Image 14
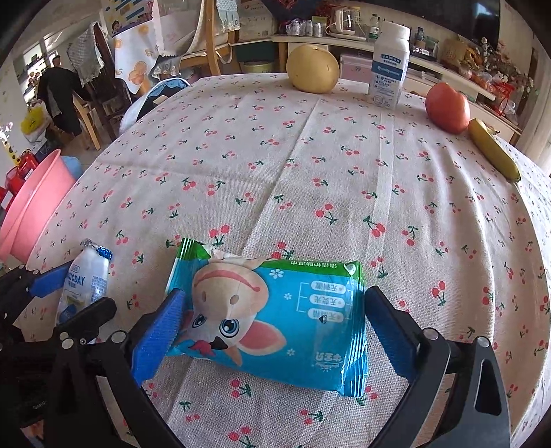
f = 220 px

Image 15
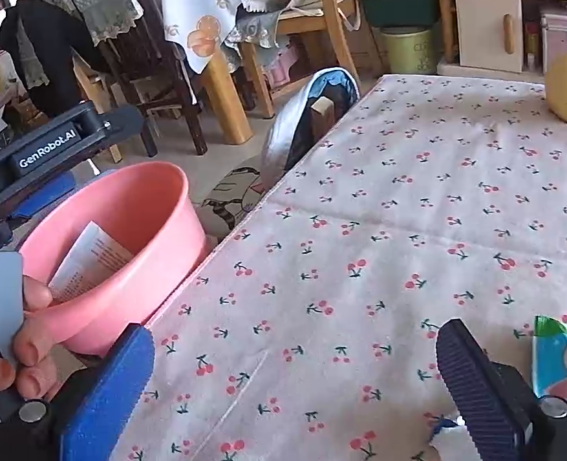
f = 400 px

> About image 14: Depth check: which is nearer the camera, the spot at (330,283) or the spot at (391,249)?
the spot at (330,283)
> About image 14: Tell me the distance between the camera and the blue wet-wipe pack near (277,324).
approximately 90 millimetres
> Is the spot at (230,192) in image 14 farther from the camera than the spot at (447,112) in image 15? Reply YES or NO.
NO
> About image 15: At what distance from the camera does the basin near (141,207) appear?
approximately 431 millimetres
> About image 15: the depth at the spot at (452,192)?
approximately 315 millimetres
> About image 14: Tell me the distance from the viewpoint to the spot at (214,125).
approximately 234 millimetres
